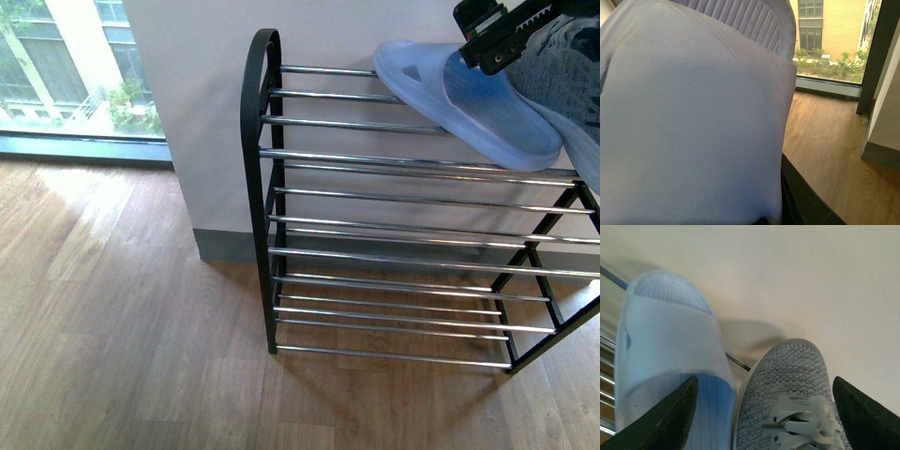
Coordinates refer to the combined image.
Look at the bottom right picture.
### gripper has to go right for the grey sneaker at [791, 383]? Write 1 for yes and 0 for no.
1

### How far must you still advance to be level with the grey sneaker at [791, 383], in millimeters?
About 43 millimeters along the axis.

